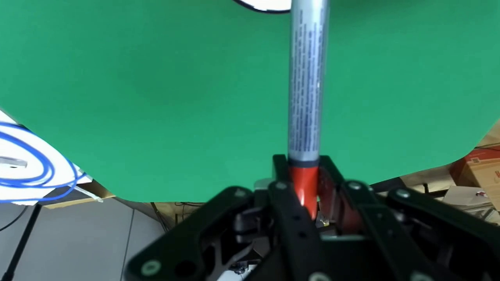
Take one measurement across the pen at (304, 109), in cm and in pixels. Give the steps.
True size ≈ 1.6 cm
Opposite edges: (288, 108), (320, 110)
Size in pixels = √((320 − 288)² + (110 − 108)²) = 32 px
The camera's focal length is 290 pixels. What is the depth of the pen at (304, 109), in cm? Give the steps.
Distance = focal length × true size / size in pixels = 290 × 1.6 / 32 = 14.5 cm
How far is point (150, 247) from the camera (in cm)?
9.0
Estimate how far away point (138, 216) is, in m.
2.482
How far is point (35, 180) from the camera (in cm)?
57.5
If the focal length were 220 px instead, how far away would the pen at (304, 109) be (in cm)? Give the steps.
Distance = focal length × true size / size in pixels = 220 × 1.6 / 32 = 11.0 cm
